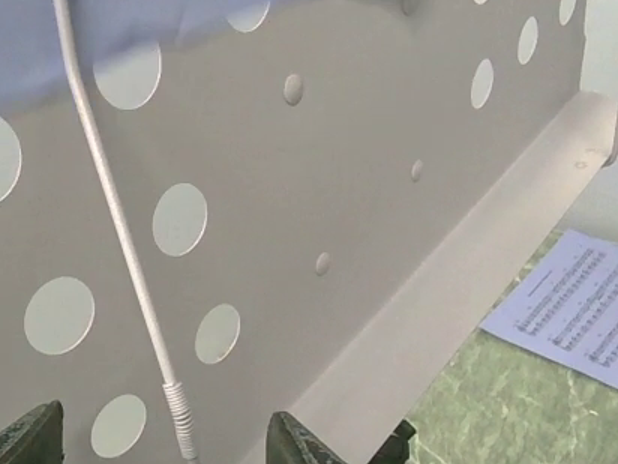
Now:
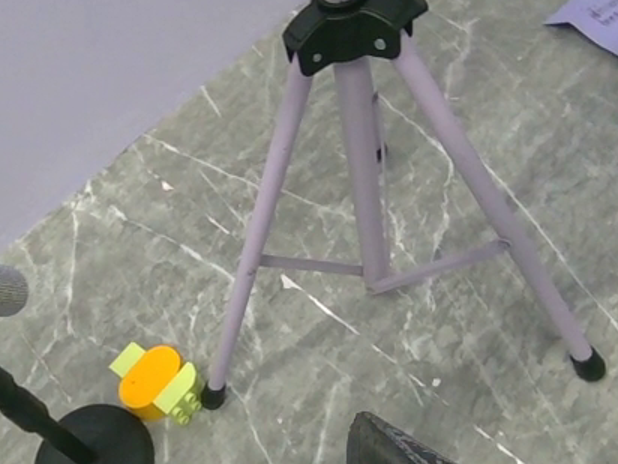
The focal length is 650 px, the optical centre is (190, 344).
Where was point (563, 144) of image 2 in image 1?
[510, 444]
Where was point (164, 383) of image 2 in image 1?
out of view
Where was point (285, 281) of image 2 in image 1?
out of view
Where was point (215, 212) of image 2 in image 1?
out of view
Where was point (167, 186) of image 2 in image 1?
out of view
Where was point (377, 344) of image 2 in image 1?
out of view
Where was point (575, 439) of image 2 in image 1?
out of view
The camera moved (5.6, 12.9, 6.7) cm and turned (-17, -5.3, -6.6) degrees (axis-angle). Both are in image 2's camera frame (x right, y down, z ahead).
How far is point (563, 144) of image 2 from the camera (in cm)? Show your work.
Same point in image 1: (510, 444)
Lens distortion: small
Corrected for the turn = (510, 444) rotated by (17, 5.3, 6.6) degrees = (582, 292)
Parallax in y = 292 - 144 = 148 px
Pixels from centre = 292 - 344 = -52 px
Depth = (focal length * move down - pixels from centre * move ahead) / parallax = (650 * 12.9 - (-52) * 6.7) / 148 = (8385 - (-348.4)) / 148 = 8733.4 / 148 = 59.0 cm
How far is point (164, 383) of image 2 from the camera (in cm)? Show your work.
Same point in image 1: out of view, so can't triangulate
Estimated depth ≈ 55.3 cm
